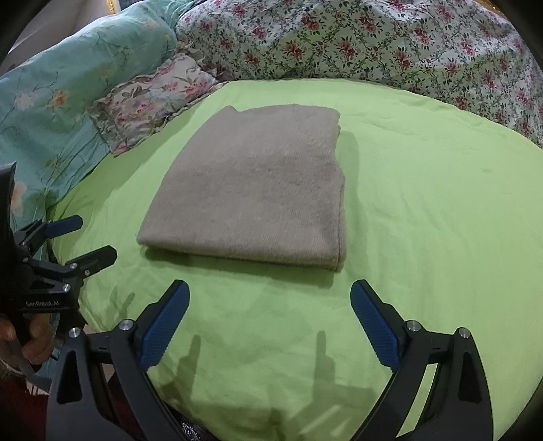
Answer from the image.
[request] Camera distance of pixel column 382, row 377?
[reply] 114 millimeters
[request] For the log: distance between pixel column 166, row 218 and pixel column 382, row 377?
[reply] 263 millimeters
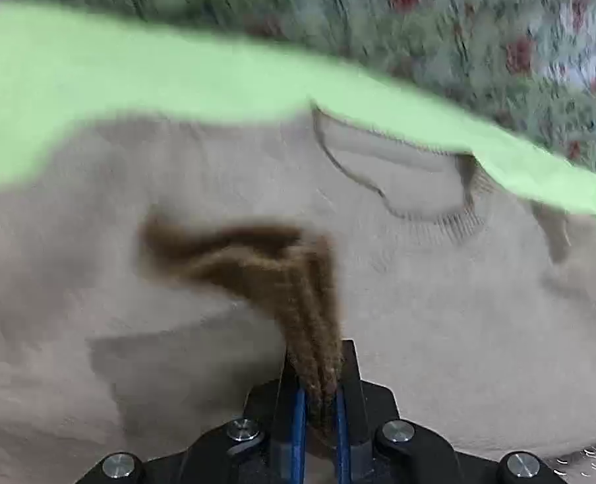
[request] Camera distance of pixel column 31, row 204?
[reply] 179 millimeters
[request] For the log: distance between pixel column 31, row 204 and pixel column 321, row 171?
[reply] 175 millimeters
